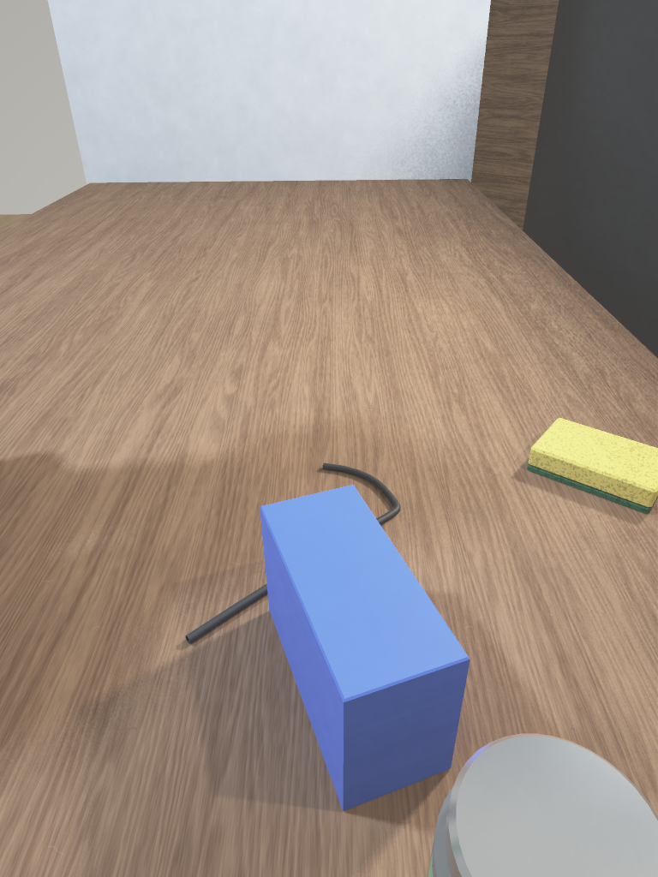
Question: how about the spot at 163,462, is it farther than 100 centimeters from the camera
Write 1 for yes and 0 for no.
Answer: 0

Question: What's the camera depth reading for the sponge near 598,463? Round it. Use a full sentence.
Answer: From where the picture was taken, the sponge near 598,463 is about 52 centimeters away.

Question: Distance from the spot at 599,711 to the spot at 367,353? Round it. Use a full sentence.
Answer: In the real scene, the spot at 367,353 and the spot at 599,711 are separated by 52 centimeters, point to point.

Question: what is distance of the spot at 599,711 to the camera
Round it. Use a full sentence.
Answer: From where the picture was taken, the spot at 599,711 is about 35 centimeters away.

